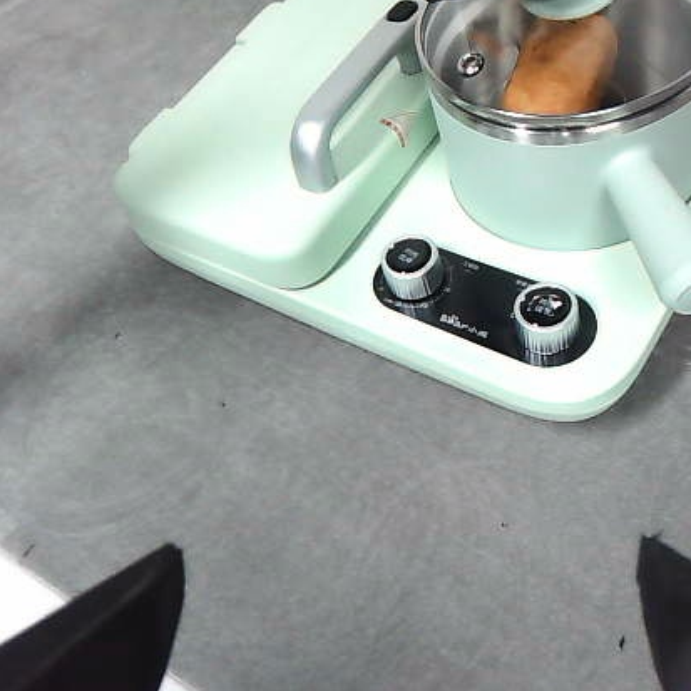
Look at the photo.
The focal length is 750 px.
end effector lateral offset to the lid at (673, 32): 14.0 cm right
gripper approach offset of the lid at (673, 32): 34.1 cm
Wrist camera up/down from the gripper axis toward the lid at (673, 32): Up
